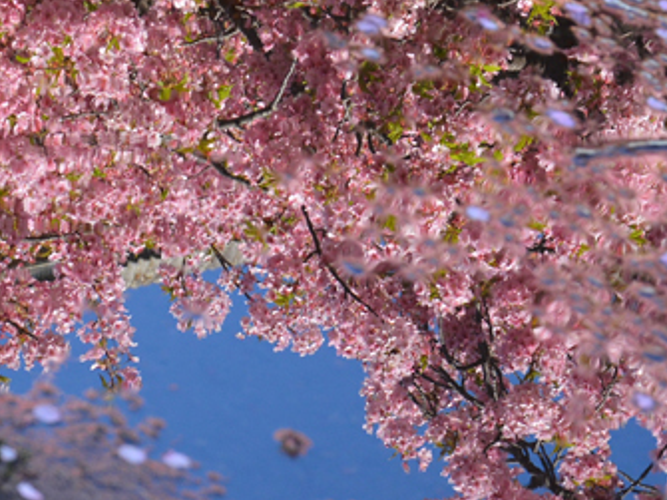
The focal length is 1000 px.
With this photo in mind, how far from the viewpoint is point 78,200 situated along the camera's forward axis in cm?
483

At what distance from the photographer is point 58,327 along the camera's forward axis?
175 inches

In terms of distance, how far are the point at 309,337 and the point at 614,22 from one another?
211 cm

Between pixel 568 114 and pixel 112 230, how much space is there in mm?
2233

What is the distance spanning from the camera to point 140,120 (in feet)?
16.0

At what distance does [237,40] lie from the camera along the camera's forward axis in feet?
16.6

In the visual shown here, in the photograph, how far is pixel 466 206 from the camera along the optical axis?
4409 mm

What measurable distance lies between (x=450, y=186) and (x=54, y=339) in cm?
185

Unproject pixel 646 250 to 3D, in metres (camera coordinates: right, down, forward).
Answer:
(1.24, 0.00, 3.93)

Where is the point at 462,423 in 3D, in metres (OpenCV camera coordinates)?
(0.57, 0.77, 4.41)

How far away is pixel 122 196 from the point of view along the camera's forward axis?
15.9 ft

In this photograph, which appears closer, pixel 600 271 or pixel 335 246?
pixel 600 271

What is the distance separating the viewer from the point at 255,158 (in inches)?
194

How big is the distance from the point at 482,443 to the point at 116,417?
1.76m

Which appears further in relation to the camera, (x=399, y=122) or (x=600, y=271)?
(x=399, y=122)

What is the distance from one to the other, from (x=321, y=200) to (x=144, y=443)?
1.82 meters

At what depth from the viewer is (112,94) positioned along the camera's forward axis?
4864 millimetres

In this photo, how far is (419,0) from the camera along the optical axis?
499 centimetres

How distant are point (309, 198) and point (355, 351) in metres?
0.76

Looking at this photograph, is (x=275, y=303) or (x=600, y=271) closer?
(x=600, y=271)

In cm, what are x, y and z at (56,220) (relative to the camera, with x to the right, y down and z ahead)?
(-132, -14, 485)
